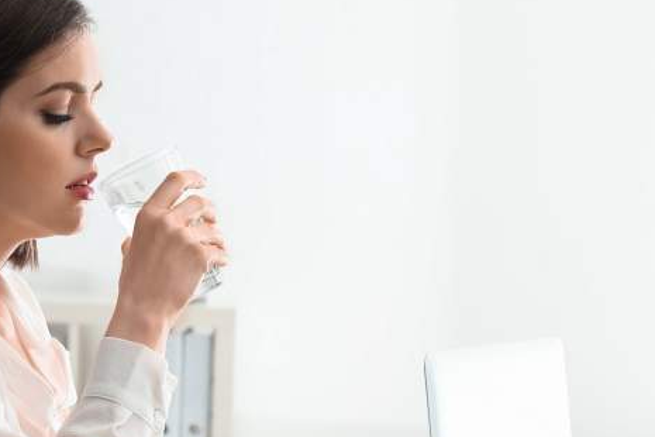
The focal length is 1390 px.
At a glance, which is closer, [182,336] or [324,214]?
[182,336]

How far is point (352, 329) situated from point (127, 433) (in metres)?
2.60

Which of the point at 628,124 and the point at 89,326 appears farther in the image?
the point at 628,124

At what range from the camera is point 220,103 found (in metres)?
3.65

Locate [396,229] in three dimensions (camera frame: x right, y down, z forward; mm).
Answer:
(190, 29, 3850)

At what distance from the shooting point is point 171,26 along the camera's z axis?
3569 mm

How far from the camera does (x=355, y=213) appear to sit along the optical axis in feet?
12.5

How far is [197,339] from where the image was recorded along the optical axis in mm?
3187

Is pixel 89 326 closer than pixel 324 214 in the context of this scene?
Yes

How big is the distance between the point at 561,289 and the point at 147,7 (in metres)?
1.37

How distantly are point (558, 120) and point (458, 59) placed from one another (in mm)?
326

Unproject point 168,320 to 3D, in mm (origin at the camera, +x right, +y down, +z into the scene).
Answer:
(-150, 96, 1309)

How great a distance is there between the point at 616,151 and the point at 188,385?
142 cm

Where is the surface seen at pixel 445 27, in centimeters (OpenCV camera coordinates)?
(33, -53, 393)

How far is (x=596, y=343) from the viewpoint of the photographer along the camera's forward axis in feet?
12.6

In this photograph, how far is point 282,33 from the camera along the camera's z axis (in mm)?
3721

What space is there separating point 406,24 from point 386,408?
1.06m

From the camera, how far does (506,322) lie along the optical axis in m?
3.89

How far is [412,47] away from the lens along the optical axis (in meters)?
3.87

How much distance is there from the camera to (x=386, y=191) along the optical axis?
3.84 meters

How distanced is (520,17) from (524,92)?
21cm
